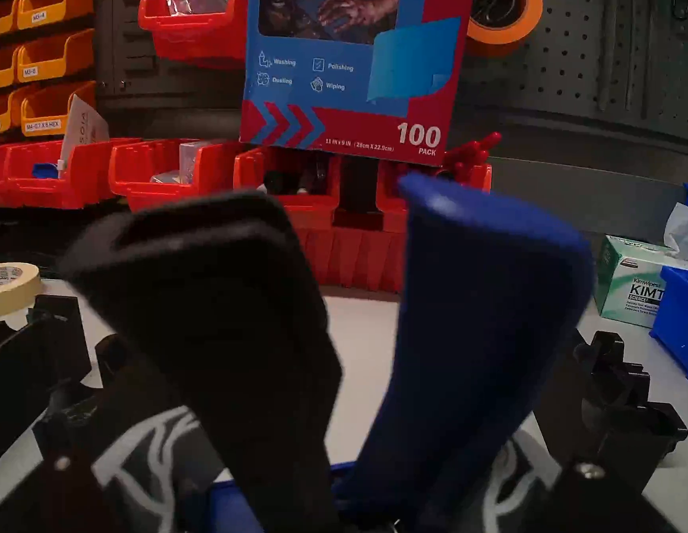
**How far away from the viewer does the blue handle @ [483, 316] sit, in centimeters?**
6.2 centimeters.

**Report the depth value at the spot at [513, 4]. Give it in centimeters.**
42.5 centimeters.

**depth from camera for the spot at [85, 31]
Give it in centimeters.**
47.9 centimeters.

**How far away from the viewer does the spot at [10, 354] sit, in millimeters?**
187 millimeters.

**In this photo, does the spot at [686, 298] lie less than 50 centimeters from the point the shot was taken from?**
Yes.

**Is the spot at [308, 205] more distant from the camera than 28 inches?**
No.

